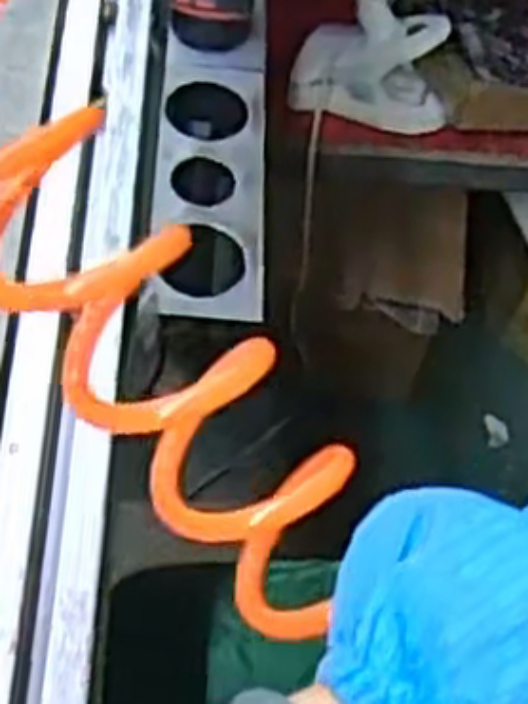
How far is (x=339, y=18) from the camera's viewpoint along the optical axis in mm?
1115

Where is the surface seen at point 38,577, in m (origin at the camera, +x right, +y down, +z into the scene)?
(-0.077, 0.077, 0.460)

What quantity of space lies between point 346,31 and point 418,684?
82.1 centimetres

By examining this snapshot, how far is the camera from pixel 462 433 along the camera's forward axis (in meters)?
1.356

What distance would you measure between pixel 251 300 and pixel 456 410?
2.719 feet

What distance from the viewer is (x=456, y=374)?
1371 millimetres

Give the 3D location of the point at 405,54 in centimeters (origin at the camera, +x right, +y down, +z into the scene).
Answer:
(11.6, -24.3, 104.8)

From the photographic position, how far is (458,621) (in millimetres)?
335

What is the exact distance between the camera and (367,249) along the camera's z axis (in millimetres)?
1183

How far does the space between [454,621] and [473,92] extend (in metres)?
0.781

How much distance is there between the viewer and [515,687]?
32.7 cm

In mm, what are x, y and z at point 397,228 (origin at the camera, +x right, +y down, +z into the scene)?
(123, -114, 1194)

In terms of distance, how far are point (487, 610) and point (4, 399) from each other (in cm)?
22.1

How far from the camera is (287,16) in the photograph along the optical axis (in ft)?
3.625

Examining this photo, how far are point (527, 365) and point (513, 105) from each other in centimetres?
40.3

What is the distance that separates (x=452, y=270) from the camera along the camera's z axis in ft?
3.981

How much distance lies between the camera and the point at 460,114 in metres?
1.062
